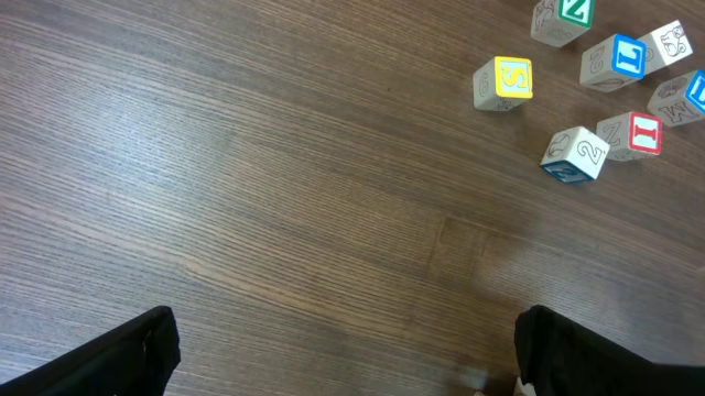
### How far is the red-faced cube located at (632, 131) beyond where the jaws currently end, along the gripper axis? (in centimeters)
19.6

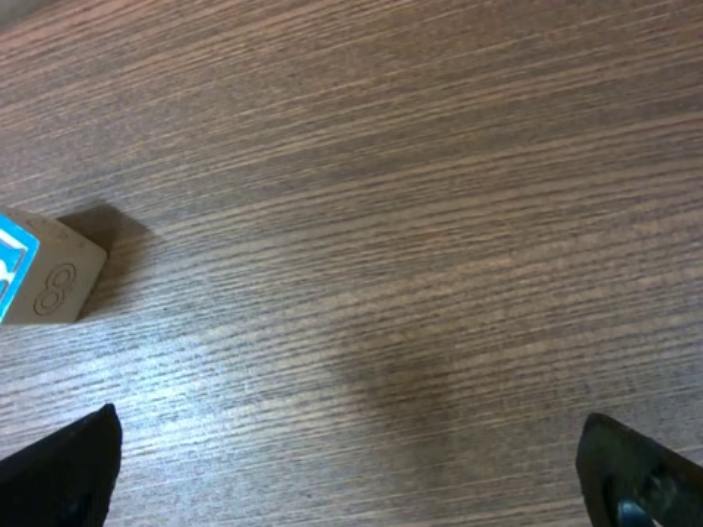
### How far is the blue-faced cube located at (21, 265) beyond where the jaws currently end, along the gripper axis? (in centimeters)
5.6

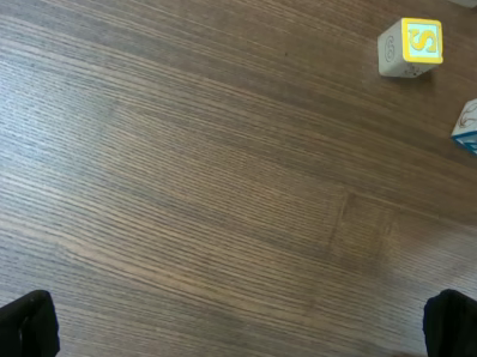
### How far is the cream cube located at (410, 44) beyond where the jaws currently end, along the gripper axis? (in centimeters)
19.4

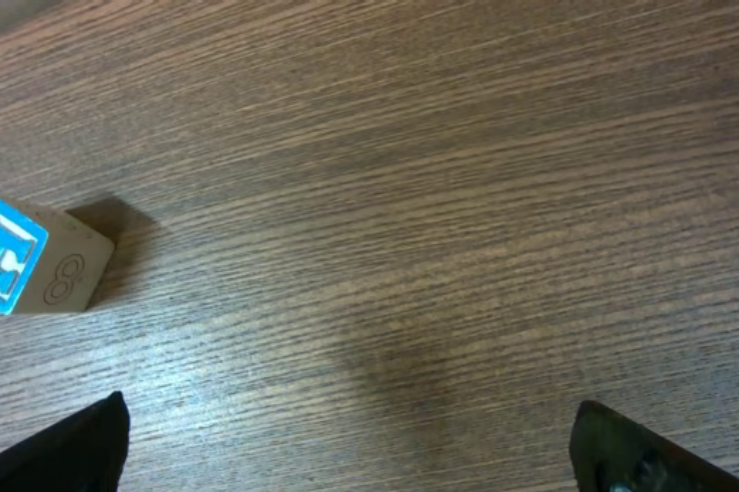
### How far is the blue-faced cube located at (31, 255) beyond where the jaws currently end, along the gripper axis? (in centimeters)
5.6

